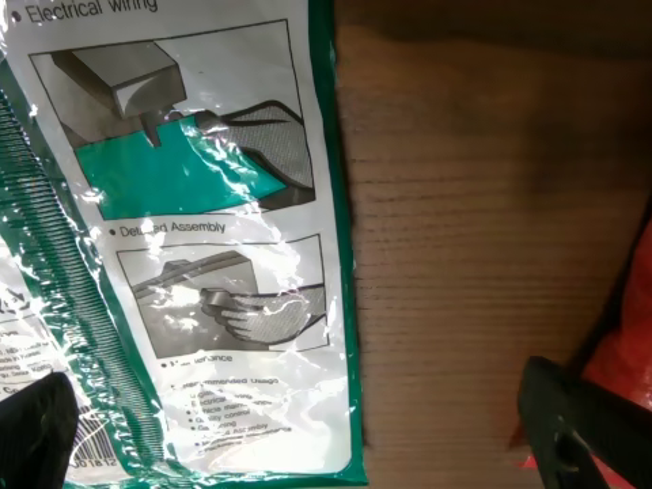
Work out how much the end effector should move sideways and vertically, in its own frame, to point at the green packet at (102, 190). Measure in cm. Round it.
You'd move 4 cm to the left and 4 cm up.

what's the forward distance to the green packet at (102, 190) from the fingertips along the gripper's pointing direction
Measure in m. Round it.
Close to 0.02 m.

